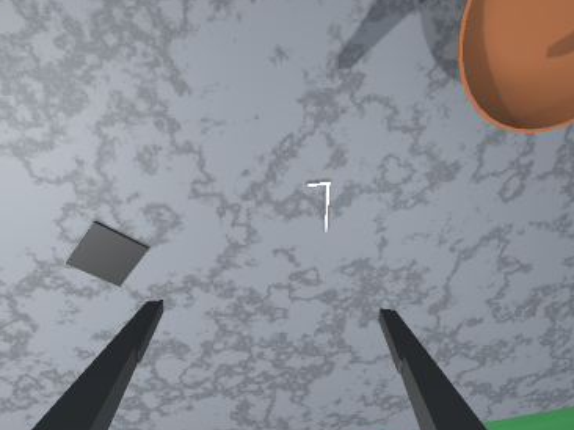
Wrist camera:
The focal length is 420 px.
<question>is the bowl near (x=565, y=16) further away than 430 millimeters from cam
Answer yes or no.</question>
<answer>No</answer>
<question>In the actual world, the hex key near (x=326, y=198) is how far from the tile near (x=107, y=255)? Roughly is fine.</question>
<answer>About 189 millimeters, straight-line.</answer>
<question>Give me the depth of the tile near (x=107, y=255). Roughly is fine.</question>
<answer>Depth: 345 millimeters.</answer>
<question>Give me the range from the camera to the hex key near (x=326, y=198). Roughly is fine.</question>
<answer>The camera is 358 millimeters from the hex key near (x=326, y=198).</answer>
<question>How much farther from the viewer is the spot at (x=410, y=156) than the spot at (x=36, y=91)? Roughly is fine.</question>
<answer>Roughly 81 millimeters farther from the camera.</answer>
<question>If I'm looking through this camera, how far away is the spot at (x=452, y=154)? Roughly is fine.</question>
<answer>Approximately 363 millimeters.</answer>
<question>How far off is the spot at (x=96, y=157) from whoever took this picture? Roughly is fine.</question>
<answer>It's roughly 305 millimeters from the lens.</answer>
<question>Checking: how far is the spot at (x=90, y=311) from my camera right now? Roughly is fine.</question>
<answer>It's roughly 376 millimeters from the lens.</answer>
